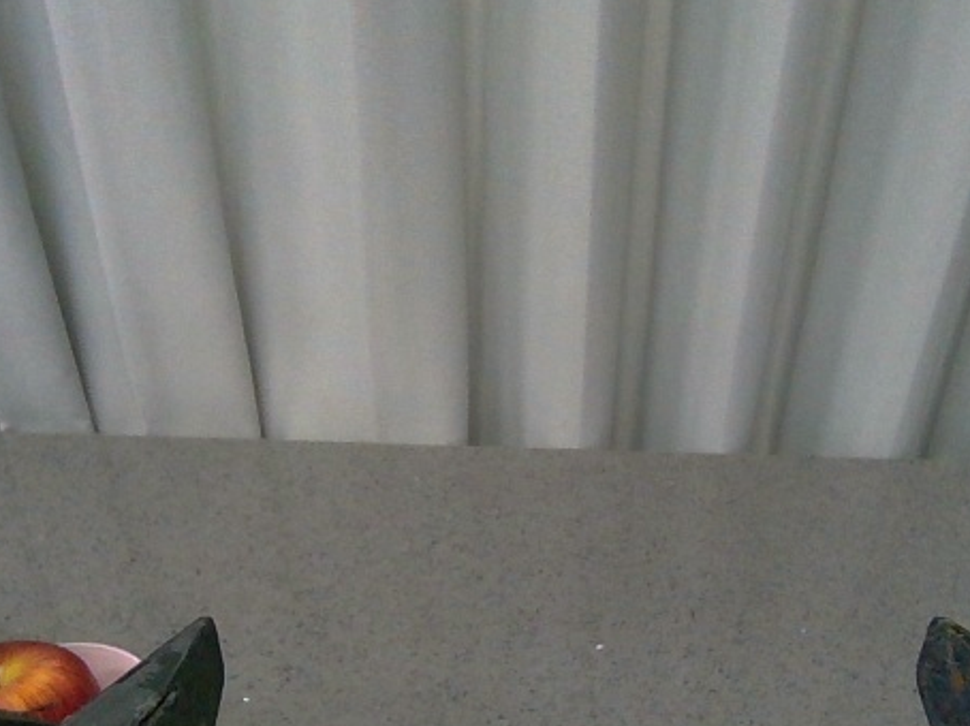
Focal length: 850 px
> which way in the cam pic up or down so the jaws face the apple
Down
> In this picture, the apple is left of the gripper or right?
Left
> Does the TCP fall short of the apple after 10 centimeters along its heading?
Yep
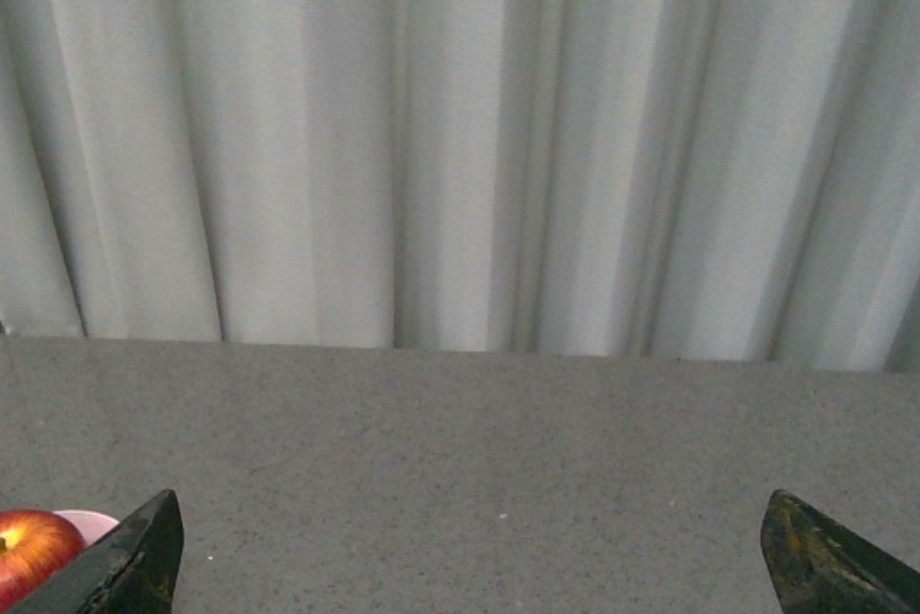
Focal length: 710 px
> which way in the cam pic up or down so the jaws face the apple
Down
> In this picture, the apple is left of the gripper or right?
Left
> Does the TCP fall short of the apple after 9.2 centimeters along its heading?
Yep
